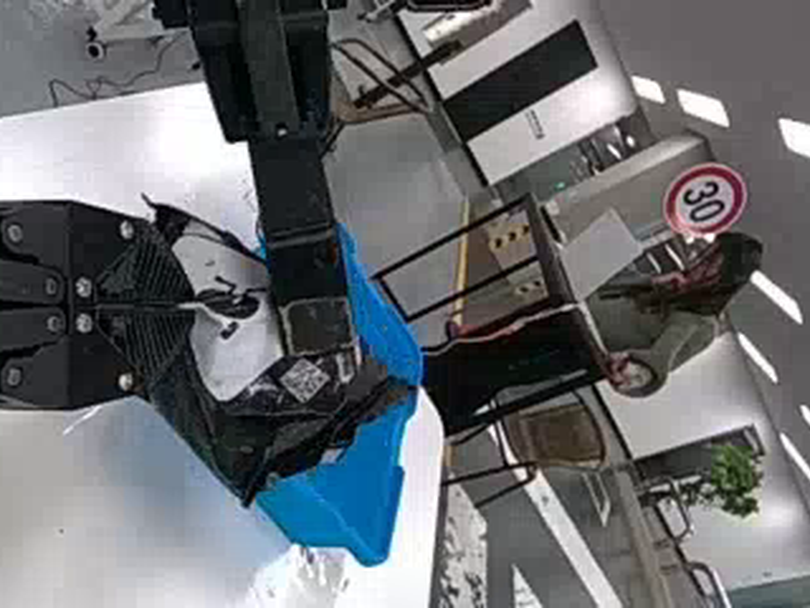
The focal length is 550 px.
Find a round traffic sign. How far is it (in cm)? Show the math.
Location: (710, 193)
Endpoints: (704, 165), (704, 234)
Apparent span = 234 - 165 = 69 px
True span ~ 41.0 cm
Distance = focal length * true span / apparent span = 550 * 41.0 / 69 = 326.8 cm
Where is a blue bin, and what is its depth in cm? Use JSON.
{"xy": [355, 495], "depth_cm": 48.6}
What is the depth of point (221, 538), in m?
0.391
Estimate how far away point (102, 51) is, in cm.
174.3
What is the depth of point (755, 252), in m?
1.865
